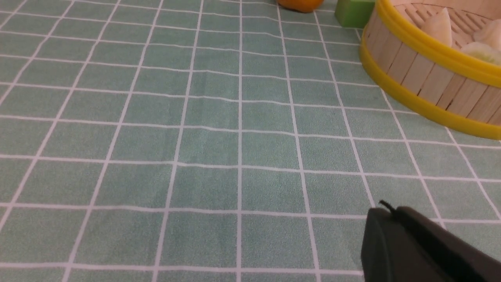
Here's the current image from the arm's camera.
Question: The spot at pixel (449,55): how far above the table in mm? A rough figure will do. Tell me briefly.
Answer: It's 60 mm up.

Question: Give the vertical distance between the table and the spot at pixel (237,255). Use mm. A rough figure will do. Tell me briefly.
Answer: Its height is 0 mm.

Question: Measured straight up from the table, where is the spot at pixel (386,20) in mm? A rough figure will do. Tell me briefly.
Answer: It's 57 mm up.

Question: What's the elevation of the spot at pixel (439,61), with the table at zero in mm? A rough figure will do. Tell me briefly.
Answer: It's 52 mm up.

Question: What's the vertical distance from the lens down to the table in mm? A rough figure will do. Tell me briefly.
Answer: It's 201 mm up.

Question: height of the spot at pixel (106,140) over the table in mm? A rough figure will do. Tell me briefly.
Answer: It's 0 mm up.

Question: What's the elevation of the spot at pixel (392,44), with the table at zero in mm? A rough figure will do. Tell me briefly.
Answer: Its height is 44 mm.

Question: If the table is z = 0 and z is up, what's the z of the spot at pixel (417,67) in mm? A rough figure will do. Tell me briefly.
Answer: Its height is 39 mm.

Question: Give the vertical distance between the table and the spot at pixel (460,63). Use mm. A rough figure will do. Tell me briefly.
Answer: Its height is 58 mm.

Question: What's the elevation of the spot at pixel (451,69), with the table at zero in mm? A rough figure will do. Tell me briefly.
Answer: It's 51 mm up.

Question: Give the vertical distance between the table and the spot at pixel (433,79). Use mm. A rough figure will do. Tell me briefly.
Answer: Its height is 36 mm.

